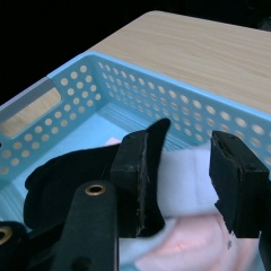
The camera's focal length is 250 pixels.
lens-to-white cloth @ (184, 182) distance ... 223 millimeters
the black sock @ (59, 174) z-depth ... 278 millimeters
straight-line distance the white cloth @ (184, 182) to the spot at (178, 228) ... 41 millimeters
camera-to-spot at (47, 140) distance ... 325 millimeters
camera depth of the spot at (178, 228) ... 213 millimeters
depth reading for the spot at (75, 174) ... 271 millimeters
